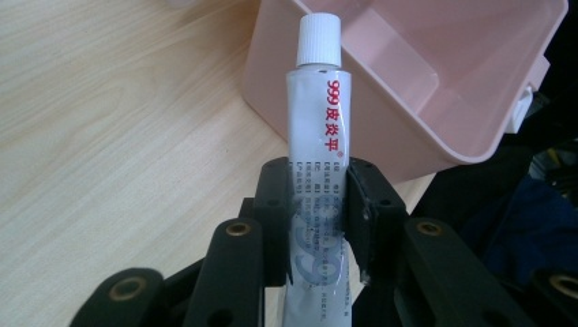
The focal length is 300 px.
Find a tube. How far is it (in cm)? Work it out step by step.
Pixel: (316, 123)
Edge pixels: (291, 170), (346, 170)
Size in the image = 346 - 291 = 55 px
Physical size: about 1.8 cm
Depth = focal length * physical size / size in the image = 300 * 1.8 / 55 = 9.8 cm
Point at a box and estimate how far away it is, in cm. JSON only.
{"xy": [438, 75], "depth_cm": 34.3}
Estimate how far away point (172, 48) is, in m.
0.25
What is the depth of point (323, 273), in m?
0.10
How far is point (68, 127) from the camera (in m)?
0.21
